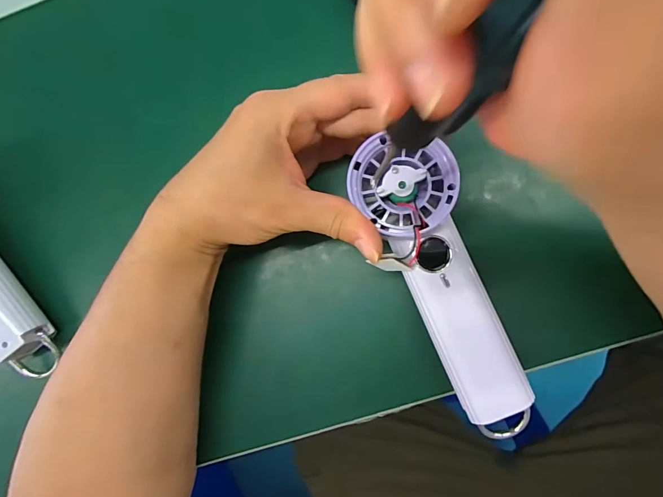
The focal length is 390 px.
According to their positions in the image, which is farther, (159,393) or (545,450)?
(545,450)

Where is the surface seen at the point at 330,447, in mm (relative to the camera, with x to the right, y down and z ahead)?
(0, 212, 423)

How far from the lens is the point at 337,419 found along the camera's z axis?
274 mm

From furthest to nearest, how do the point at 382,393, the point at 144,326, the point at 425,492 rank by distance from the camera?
the point at 425,492
the point at 382,393
the point at 144,326

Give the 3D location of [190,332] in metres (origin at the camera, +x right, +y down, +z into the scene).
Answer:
(-0.086, 0.052, 0.246)

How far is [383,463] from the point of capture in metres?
0.413

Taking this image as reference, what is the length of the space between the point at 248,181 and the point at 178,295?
8.2 cm

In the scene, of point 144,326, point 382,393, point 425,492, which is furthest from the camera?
point 425,492

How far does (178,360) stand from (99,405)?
4.3 cm

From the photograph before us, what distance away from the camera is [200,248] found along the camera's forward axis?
233 millimetres

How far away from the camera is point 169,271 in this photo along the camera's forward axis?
0.223 metres

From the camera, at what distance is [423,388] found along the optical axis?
0.866ft

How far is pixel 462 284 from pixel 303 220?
9.9 cm

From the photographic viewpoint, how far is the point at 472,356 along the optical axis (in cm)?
22.1

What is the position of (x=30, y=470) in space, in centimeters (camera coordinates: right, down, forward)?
(-16.6, 12.2, 22.9)

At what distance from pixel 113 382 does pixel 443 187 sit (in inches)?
8.41

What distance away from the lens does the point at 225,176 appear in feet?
0.680

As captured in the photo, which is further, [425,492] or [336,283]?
[425,492]

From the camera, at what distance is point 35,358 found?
0.323 m

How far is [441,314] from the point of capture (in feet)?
0.735

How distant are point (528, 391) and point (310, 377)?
0.473 ft

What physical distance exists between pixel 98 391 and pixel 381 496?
1.046 ft

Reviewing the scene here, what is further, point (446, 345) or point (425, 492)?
point (425, 492)
